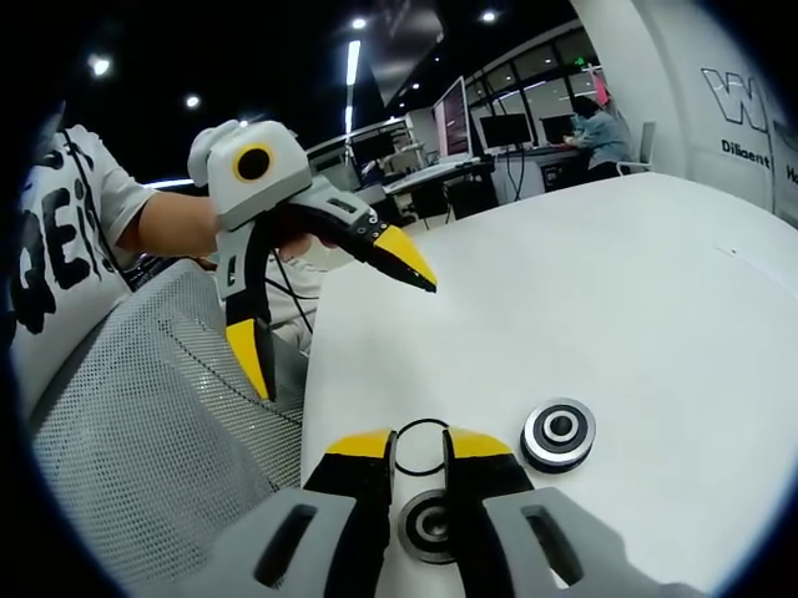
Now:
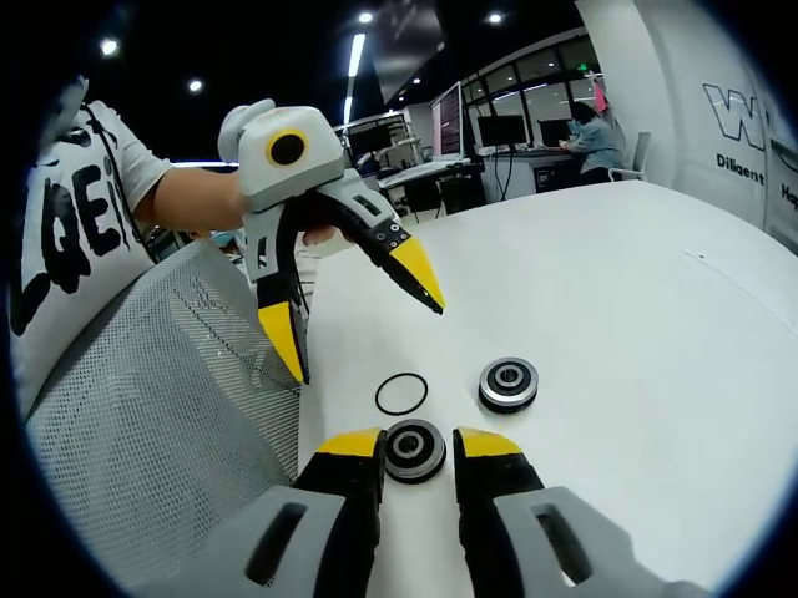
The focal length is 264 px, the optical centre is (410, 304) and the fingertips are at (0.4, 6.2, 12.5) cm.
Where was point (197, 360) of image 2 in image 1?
[186, 394]
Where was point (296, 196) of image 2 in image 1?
[267, 210]
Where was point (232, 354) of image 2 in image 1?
[225, 386]
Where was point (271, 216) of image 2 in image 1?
[242, 233]
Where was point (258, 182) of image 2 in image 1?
[229, 200]
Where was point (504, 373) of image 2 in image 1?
[554, 422]
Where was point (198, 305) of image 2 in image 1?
[184, 334]
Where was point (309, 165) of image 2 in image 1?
[277, 177]
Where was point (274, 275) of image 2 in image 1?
[242, 293]
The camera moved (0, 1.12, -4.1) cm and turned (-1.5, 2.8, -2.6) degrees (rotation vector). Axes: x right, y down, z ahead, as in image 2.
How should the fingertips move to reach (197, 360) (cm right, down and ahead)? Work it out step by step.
Match in image 1: (186, 394)
Lens distortion: too large to triangulate
Estimated depth ≈ 18.1 cm
Right of the camera ≈ -19.8 cm
Down from the camera ≈ 5.2 cm
Offset = (right, down, depth) - fingertips = (-19.8, 5.2, 18.1) - (0.4, 6.2, 12.5) = (-20.2, -1.0, 5.6) cm
Between the fingers? no
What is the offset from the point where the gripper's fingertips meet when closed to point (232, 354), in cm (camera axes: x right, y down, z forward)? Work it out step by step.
Match in image 1: (225, 386)
Lens distortion: too large to triangulate
Estimated depth ≈ 21.9 cm
Right of the camera ≈ -18.0 cm
Down from the camera ≈ 5.1 cm
Offset = (right, down, depth) - fingertips = (-18.0, 5.1, 21.9) - (0.4, 6.2, 12.5) = (-18.4, -1.1, 9.4) cm
Between the fingers? no
